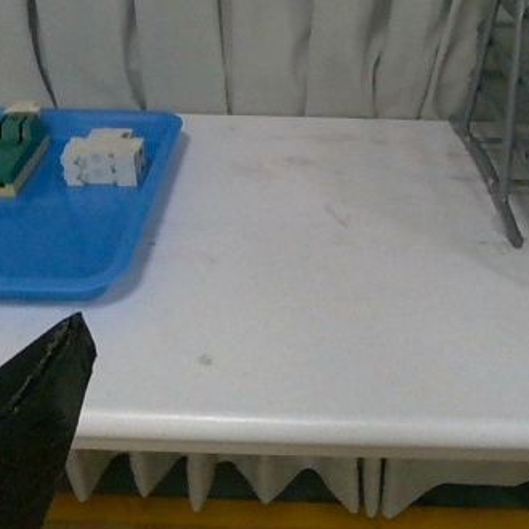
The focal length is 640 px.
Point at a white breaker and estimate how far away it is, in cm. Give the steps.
Position in the image: (103, 157)
Endpoints: (61, 157), (145, 157)
Size in the image = 145 - 61 = 84 px
Real size: about 8.2 cm
Depth = focal length * real size / size in the image = 640 * 8.2 / 84 = 62.5 cm
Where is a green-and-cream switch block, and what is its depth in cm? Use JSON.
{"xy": [5, 153], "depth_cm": 65.7}
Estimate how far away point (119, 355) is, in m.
0.456
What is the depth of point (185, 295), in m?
0.513
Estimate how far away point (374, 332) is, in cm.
48.0
